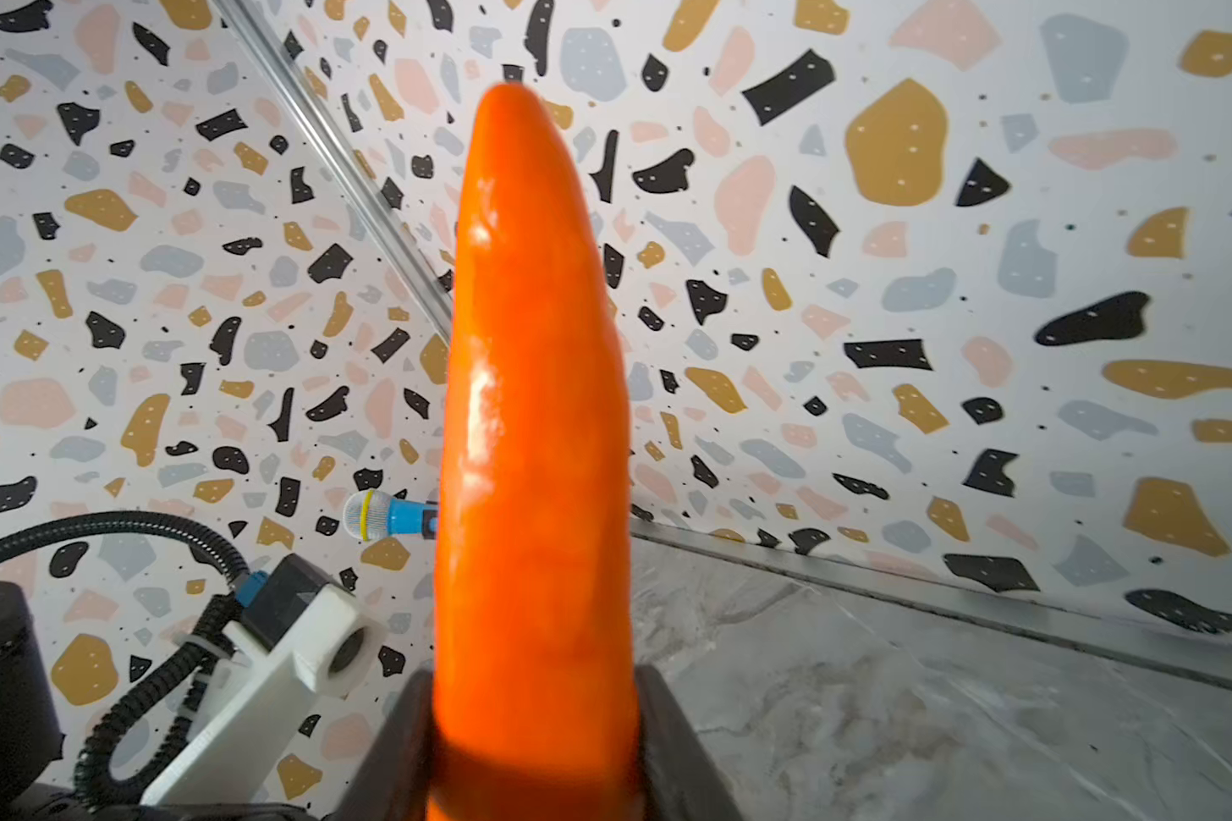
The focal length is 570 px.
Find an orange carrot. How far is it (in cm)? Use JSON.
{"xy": [537, 787], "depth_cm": 7.0}
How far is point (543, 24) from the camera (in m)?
0.442
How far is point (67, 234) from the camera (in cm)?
62.1
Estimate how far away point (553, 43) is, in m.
0.446
